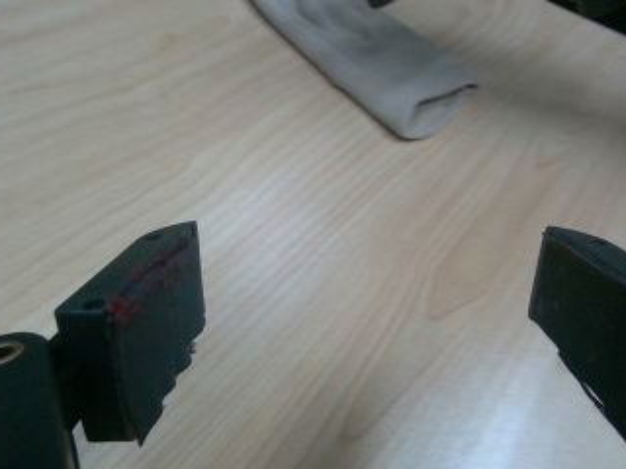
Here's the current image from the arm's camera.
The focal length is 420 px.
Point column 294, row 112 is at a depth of 23.5 cm.
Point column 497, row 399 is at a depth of 15.0 cm.
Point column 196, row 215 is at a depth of 18.2 cm.
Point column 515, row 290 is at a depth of 18.1 cm.
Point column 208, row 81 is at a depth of 24.1 cm.
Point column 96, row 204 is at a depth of 17.9 cm.
